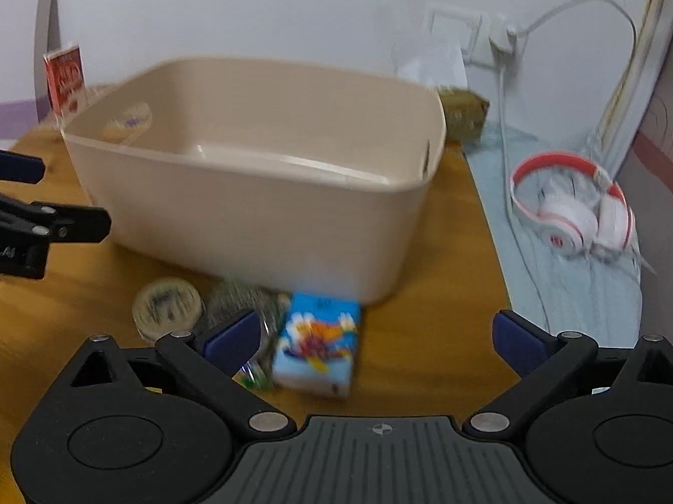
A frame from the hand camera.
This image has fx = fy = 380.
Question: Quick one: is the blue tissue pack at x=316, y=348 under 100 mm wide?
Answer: Yes

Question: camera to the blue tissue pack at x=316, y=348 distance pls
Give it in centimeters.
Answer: Close to 22.9 cm.

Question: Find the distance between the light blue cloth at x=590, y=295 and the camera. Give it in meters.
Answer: Estimated at 0.455 m.

